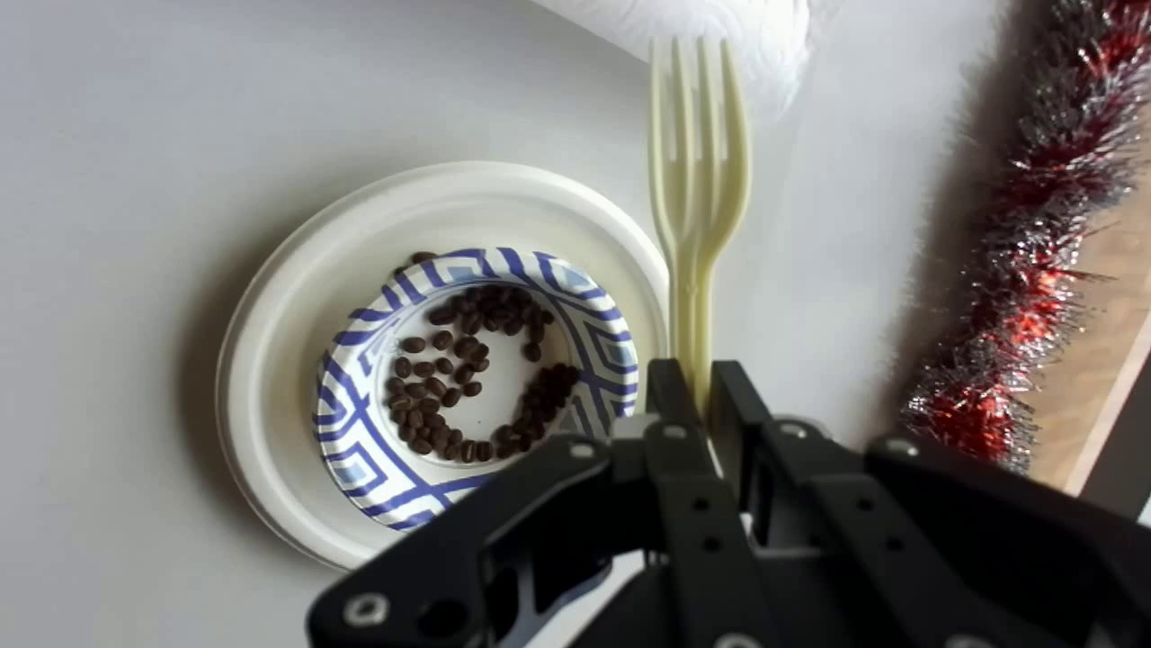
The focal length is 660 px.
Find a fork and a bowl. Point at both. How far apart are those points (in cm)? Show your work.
Fork: pixel (691, 256), depth: about 17.5 cm
Bowl: pixel (601, 349), depth: about 32.2 cm
Offset across the image: about 3.5 cm
Depth offset = 32.2 - 17.5 = 14.7 cm
Distance = sqrt(offset across the image^2 + depth offset^2) = sqrt(3.5^2 + 14.7^2) = 15.1 cm
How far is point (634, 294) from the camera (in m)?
0.337
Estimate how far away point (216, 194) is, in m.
0.264
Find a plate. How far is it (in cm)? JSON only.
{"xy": [261, 386], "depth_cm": 27.7}
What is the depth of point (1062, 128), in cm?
38.9
